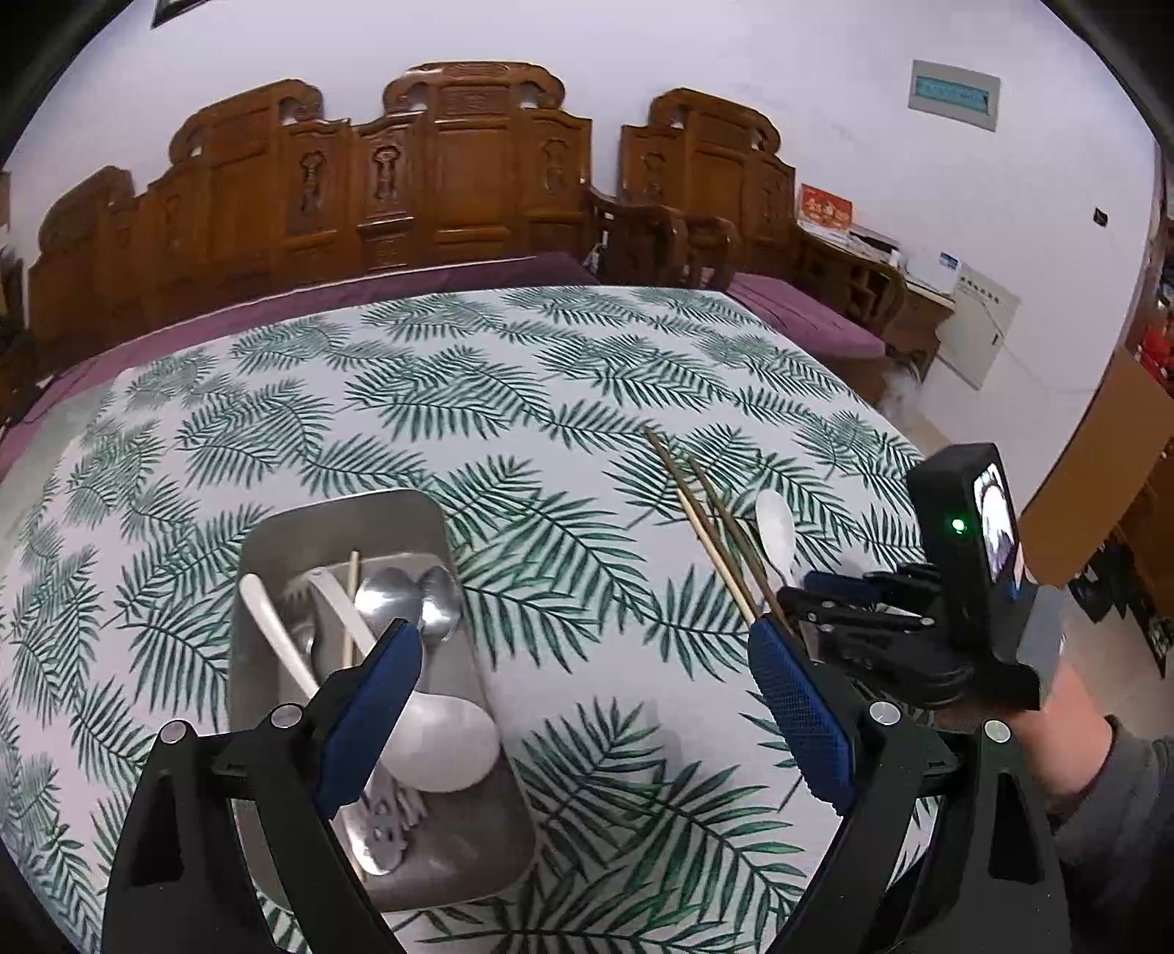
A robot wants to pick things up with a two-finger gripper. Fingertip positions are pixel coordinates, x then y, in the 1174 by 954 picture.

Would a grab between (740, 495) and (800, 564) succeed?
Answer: No

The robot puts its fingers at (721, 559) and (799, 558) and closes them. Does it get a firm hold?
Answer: No

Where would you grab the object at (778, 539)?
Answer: [[740, 531], [799, 532]]

